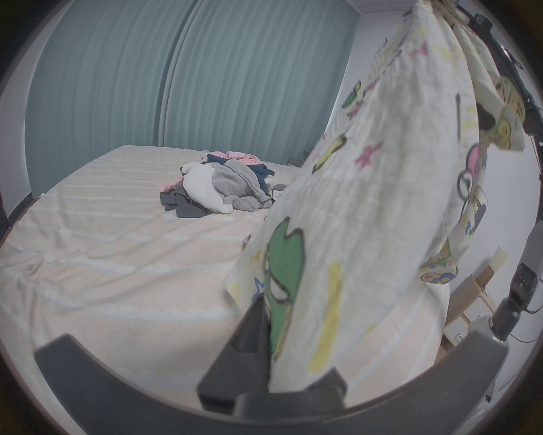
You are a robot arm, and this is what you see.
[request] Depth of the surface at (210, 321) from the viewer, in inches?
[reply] 6.0 inches
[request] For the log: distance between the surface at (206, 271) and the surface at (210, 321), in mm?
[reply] 79 millimeters
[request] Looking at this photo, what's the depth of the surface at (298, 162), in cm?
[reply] 164.1 centimeters
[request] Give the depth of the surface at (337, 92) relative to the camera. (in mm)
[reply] 1364 millimeters
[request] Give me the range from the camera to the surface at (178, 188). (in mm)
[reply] 315 millimeters
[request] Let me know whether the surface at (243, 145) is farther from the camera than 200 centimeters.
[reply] No
